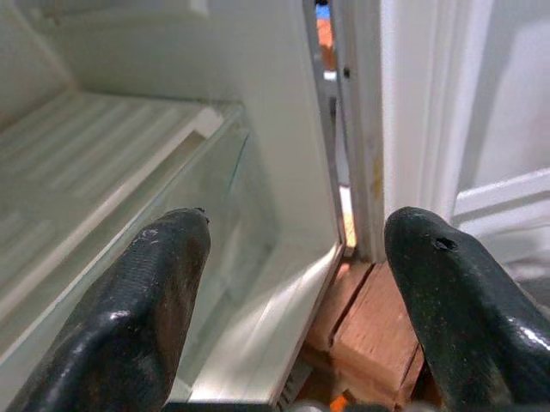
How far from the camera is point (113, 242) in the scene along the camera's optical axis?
25.4 centimetres

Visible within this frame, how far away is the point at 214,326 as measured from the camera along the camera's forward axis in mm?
404

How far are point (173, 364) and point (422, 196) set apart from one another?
286 millimetres

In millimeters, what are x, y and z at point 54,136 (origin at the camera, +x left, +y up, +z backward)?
(229, 72, -355)

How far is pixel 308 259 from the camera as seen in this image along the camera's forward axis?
460 mm

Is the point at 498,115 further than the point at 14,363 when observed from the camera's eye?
Yes

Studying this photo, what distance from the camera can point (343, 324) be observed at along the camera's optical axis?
0.449 metres

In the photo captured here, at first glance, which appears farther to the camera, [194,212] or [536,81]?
[536,81]

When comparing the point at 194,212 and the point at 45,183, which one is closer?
the point at 194,212

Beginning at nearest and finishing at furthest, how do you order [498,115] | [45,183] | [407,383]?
[45,183]
[498,115]
[407,383]

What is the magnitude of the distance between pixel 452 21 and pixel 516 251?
269mm

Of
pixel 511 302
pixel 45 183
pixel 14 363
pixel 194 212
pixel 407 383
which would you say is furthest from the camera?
pixel 407 383

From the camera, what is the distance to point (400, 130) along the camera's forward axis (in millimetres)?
295

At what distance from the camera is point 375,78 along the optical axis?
28.0cm

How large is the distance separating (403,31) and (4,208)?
0.323m

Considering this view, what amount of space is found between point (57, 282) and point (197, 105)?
18.6 cm

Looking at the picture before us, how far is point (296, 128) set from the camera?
0.354 metres

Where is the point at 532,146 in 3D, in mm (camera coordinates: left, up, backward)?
(-273, 63, -366)

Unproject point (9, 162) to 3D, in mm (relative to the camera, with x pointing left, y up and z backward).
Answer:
(257, 42, -331)

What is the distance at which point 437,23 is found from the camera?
207 millimetres

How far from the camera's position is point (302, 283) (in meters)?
0.438

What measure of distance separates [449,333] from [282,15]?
0.273 m

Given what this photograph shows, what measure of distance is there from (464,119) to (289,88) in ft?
0.509
